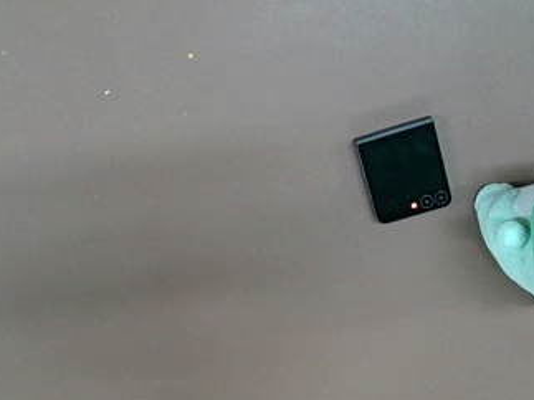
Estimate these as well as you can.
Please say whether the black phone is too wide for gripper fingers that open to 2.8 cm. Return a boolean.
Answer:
True
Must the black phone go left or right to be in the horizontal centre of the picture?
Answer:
Left
